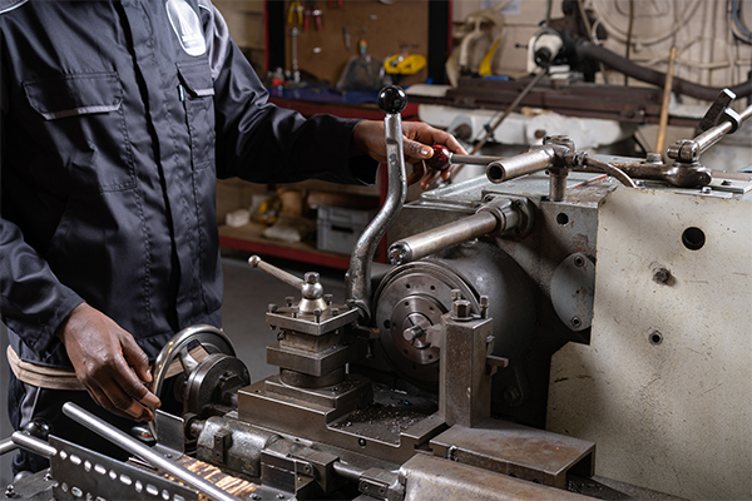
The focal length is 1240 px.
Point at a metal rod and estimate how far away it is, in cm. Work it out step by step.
Location: (380, 218)
Endpoints: (362, 316), (397, 113)
Apparent size = sqrt((397 - 362)**2 + (316 - 113)**2) = 206 px
Actual size ~ 28.8 cm
Distance = focal length * actual size / apparent size = 1240 * 28.8 / 206 = 173.4 cm
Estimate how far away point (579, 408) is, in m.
1.694
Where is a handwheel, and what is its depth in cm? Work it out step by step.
Location: (182, 353)
Endpoints: (149, 386), (222, 331)
Apparent size = sqrt((222 - 149)**2 + (386 - 331)**2) = 91 px
Actual size ~ 12.9 cm
Distance = focal length * actual size / apparent size = 1240 * 12.9 / 91 = 175.8 cm
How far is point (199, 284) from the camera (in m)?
2.090
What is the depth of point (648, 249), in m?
1.600
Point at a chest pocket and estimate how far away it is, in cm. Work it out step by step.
Location: (84, 129)
Endpoints: (58, 77), (115, 189)
Apparent size = sqrt((115 - 58)**2 + (189 - 77)**2) = 126 px
Actual size ~ 19.4 cm
Distance = focal length * actual size / apparent size = 1240 * 19.4 / 126 = 190.9 cm
